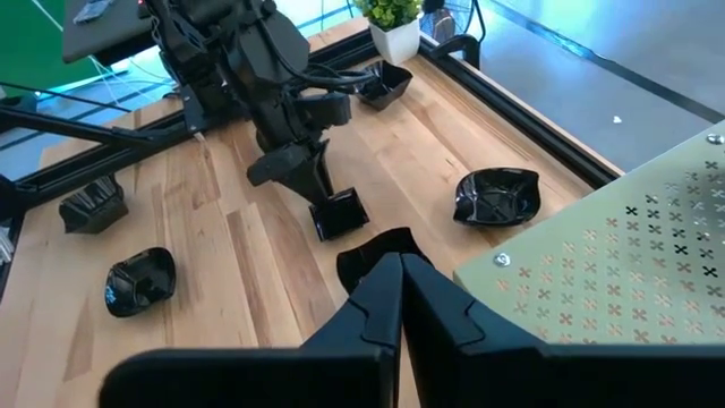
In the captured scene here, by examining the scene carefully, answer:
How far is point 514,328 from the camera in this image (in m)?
0.064

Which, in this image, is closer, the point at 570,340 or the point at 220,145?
the point at 570,340

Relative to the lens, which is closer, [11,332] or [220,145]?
[11,332]

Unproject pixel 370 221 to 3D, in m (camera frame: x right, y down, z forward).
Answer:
(0.002, 0.021, 0.455)

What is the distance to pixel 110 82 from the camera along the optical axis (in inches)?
112.16

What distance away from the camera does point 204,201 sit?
0.539m

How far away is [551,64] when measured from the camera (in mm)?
2009

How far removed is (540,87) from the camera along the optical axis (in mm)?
1897

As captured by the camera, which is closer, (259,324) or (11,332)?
(259,324)

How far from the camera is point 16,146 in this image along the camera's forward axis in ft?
8.013

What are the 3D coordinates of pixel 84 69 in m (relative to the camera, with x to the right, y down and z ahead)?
(-2.184, -1.036, 2.794)

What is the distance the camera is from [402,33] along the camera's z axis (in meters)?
0.617

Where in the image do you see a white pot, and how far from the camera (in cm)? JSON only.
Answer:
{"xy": [399, 41], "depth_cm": 62.8}

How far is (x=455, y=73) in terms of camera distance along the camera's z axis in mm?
594

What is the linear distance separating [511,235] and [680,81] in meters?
1.965

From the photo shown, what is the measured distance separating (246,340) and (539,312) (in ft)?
0.996

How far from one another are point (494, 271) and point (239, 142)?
0.510m

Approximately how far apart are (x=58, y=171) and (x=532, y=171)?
2.500ft
